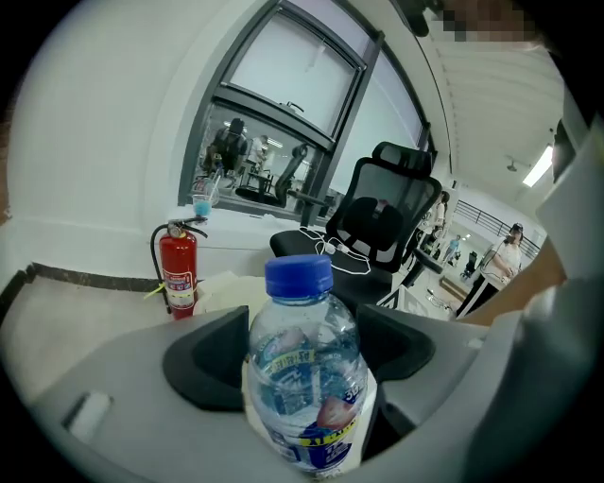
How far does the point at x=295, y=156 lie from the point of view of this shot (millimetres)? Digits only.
949
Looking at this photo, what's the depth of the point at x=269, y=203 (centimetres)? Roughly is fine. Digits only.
105
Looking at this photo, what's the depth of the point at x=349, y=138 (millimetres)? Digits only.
1046
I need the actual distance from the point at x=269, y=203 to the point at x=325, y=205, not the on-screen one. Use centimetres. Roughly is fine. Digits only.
48
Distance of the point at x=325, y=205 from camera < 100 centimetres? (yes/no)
yes
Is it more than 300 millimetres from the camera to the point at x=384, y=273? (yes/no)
yes
